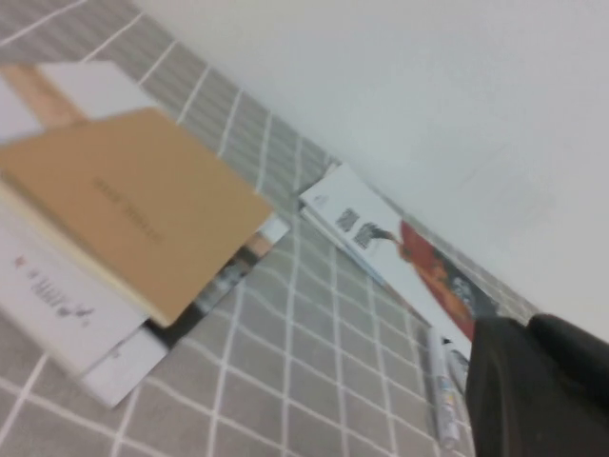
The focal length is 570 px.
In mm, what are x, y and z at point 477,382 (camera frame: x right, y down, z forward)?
(35, 28, 112)

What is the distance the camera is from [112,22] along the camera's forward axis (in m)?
0.631

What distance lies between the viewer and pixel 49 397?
270 mm

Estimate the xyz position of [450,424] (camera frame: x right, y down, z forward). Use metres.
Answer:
(0.126, 0.155, 0.479)

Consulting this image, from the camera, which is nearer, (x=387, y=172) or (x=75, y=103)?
(x=75, y=103)

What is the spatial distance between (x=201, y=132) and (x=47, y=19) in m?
0.170

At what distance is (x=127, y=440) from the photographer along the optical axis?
0.920ft

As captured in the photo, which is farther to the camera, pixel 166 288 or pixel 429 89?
pixel 429 89

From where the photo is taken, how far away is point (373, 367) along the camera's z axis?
0.468 metres

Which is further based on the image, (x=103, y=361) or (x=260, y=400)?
(x=260, y=400)

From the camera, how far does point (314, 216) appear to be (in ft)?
1.977

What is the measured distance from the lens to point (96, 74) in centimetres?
51.0

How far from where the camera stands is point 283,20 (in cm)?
69.3

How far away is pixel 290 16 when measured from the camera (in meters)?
0.690

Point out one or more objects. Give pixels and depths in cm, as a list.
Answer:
- pen (442, 401): 50.0 cm

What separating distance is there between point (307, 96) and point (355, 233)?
0.214 meters

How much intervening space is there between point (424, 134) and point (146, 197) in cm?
46.2

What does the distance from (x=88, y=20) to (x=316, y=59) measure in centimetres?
26.6
